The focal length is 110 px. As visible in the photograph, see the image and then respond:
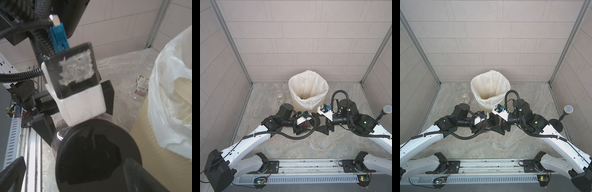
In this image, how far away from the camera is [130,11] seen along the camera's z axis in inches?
25.52

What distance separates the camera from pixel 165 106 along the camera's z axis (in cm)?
15.5

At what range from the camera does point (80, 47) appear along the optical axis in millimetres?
64

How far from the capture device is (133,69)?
66.8cm

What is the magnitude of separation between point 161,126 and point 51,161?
33.3 cm

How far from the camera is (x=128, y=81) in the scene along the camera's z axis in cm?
60.2

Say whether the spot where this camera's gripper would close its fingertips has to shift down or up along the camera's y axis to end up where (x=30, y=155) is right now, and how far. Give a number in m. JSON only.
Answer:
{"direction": "down", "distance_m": 0.138}

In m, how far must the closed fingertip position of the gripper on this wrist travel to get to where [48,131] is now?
0.07

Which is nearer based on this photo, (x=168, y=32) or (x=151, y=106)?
(x=151, y=106)

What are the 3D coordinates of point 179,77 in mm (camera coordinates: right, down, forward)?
(82, -17, 131)

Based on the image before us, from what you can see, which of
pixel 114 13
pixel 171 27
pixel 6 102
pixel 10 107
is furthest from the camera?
pixel 171 27

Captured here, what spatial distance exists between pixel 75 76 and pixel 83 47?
16 millimetres

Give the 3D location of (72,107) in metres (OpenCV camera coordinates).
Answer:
(-0.016, 0.008, 0.071)

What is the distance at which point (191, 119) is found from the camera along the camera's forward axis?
135 millimetres

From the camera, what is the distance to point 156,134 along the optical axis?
0.527 feet

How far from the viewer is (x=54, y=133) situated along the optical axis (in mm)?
142

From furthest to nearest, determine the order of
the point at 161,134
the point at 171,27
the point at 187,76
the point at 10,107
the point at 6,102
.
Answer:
the point at 171,27, the point at 6,102, the point at 10,107, the point at 161,134, the point at 187,76

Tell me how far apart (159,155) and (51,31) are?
0.873 ft

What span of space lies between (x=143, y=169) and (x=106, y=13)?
698 millimetres

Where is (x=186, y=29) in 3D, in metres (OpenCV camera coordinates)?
(0.139, -0.097, 0.210)

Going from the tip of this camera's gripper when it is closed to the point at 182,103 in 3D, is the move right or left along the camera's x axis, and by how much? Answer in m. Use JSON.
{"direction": "right", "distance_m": 0.110}

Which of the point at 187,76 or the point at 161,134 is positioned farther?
the point at 161,134

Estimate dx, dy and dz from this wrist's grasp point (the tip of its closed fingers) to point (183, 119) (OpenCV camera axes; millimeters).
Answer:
(113, -31, 50)

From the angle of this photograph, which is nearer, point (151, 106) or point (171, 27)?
point (151, 106)

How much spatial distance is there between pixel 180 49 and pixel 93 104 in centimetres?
17.4

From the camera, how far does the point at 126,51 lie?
80.8cm
